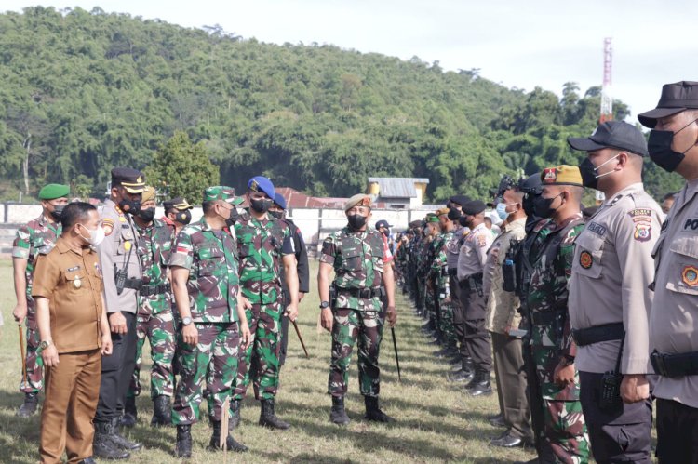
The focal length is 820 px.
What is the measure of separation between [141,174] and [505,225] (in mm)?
3192

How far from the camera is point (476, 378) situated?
9.56 metres

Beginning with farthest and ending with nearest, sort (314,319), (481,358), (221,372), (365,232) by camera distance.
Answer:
(314,319)
(481,358)
(365,232)
(221,372)

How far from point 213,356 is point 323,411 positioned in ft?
6.74

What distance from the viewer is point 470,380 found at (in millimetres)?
10133

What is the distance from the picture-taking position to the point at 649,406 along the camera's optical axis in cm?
411

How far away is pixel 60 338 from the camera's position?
18.2ft

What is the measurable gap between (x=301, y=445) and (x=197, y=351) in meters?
1.32

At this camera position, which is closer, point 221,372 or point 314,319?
point 221,372

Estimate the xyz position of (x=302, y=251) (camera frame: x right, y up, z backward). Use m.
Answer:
(-0.55, -0.23, -9.61)

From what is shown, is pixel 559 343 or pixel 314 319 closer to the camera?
pixel 559 343

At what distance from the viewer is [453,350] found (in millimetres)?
11984

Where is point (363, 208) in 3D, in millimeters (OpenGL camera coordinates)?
(139, 223, -7891)

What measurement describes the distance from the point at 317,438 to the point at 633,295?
4.14m

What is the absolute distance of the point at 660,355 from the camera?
328cm

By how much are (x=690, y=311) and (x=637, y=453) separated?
41.1 inches

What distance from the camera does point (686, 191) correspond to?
133 inches

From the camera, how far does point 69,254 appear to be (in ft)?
18.4

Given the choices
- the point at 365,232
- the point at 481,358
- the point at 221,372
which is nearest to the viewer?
the point at 221,372

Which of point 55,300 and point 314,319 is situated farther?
point 314,319

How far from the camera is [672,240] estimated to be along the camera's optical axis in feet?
10.9

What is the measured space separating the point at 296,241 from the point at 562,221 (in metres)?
4.68

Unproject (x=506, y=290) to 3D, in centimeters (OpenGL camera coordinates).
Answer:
(121, -45, -630)
